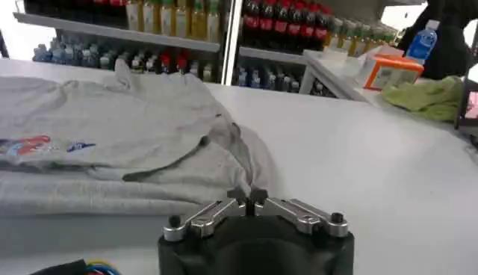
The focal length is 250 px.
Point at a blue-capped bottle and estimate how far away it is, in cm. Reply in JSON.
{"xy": [423, 42], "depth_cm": 79.1}
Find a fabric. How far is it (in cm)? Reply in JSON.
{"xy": [430, 99], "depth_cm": 59.3}
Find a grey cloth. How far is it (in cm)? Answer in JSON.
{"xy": [172, 155], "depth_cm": 28.5}
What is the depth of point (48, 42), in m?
1.294
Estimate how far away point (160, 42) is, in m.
1.165
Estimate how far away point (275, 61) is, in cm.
148.4
